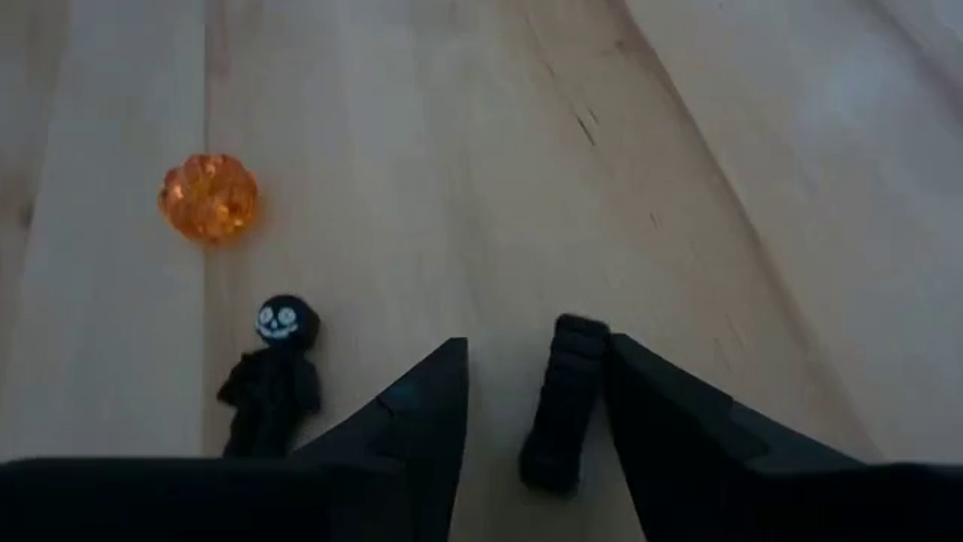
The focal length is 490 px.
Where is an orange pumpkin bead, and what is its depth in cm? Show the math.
Position in the image: (209, 196)
Endpoints: (175, 229), (243, 168)
Size in the image = sqrt((243 - 175)**2 + (229 - 168)**2) = 91 px
Real size ~ 2.2 cm
Distance from the camera = focal length * real size / size in the image = 490 * 2.2 / 91 = 11.8 cm
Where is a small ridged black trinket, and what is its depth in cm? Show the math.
Position in the image: (568, 399)
Endpoints: (543, 490), (587, 318)
Size in the image = sqrt((587 - 543)**2 + (490 - 318)**2) = 178 px
Real size ~ 3.6 cm
Distance from the camera = focal length * real size / size in the image = 490 * 3.6 / 178 = 9.9 cm
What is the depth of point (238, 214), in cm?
12.3
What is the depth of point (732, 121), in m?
0.138
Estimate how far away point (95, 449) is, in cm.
10.5
